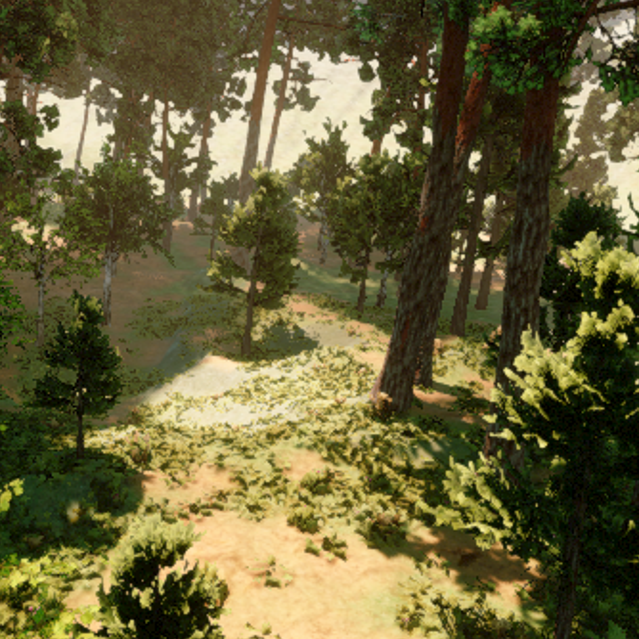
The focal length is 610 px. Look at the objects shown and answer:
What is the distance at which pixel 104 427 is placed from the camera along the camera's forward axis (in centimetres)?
1975

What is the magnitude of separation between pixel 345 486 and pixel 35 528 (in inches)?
254

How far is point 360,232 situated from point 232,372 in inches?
445

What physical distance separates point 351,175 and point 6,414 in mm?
36654

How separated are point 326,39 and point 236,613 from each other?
59714mm

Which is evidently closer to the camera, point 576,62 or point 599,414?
point 599,414

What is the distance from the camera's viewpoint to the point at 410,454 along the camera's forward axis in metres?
15.5

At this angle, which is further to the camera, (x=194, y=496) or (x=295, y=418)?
(x=295, y=418)

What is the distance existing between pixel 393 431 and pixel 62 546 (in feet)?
27.4

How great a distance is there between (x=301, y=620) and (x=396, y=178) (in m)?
31.6

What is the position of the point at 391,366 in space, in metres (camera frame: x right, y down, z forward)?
(1.80, 1.21, 16.98)

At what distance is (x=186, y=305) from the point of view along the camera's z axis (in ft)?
123

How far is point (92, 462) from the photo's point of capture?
1286 centimetres

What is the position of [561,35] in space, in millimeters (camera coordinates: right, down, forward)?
(3729, -4498, 9945)

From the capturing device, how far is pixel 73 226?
28.7 m

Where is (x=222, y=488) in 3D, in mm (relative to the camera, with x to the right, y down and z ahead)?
(-2183, 3650, 13417)

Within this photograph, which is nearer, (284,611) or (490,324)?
(284,611)

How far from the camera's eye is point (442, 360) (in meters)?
23.4

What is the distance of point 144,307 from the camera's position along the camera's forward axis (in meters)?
36.7

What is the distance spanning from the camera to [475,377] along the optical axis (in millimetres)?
22794

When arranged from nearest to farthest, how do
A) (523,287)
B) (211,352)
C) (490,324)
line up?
(523,287), (211,352), (490,324)

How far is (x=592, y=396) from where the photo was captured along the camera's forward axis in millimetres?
7782

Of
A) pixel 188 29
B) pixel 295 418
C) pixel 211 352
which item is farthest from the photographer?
pixel 188 29
